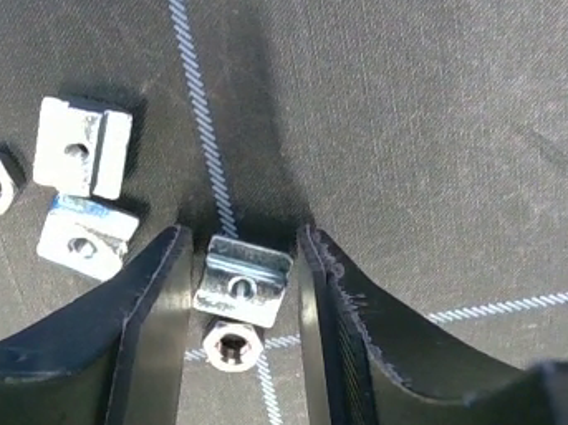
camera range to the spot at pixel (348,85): 13.8 cm
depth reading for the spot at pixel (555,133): 14.3 cm
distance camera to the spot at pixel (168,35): 13.3 cm
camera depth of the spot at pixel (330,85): 13.8 cm
